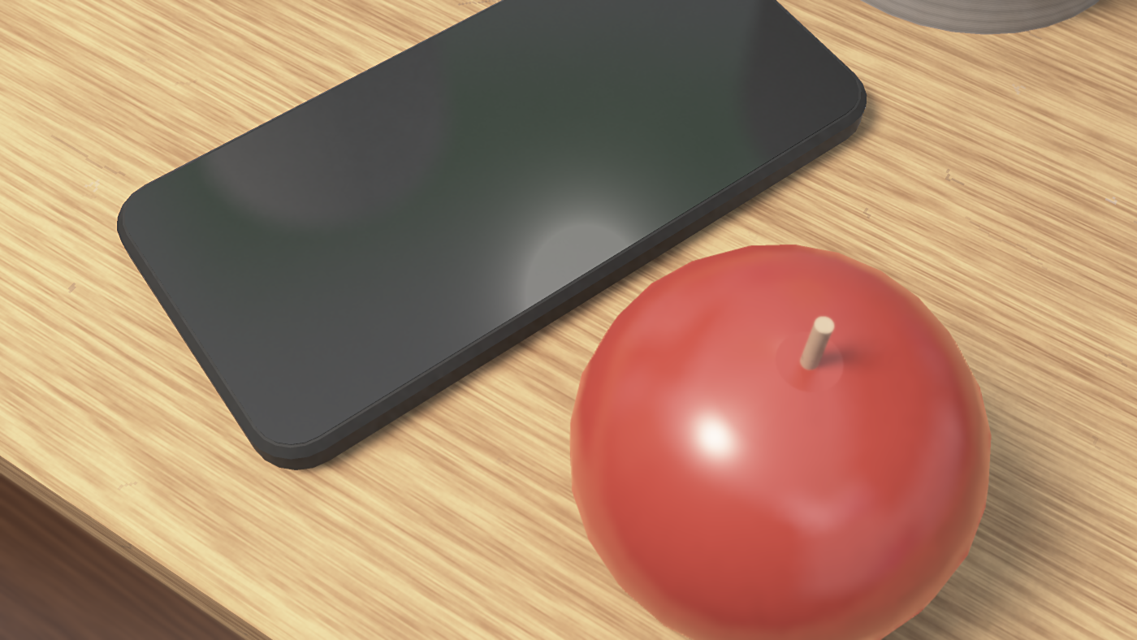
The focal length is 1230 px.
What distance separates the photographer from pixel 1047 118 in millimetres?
262

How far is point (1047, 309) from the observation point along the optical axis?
23.9cm

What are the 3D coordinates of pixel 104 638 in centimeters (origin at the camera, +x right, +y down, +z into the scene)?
(-30.3, 20.8, 80.4)

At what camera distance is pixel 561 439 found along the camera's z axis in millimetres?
224

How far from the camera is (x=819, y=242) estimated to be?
246 millimetres

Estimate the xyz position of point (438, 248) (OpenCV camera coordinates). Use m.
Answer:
(-0.025, -0.013, 0.234)

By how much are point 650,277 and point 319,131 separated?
7.3 cm

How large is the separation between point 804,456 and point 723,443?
1.1 centimetres

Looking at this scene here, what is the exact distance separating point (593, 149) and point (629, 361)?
0.08m

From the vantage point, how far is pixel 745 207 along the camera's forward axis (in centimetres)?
25.0

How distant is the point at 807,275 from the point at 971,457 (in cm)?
3.4

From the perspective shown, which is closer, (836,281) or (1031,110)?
(836,281)

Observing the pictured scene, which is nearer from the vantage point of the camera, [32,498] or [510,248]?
[510,248]

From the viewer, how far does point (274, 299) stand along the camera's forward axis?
228mm

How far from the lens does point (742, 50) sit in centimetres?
25.9

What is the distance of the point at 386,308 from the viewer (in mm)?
227

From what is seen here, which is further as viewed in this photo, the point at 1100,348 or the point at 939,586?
the point at 1100,348
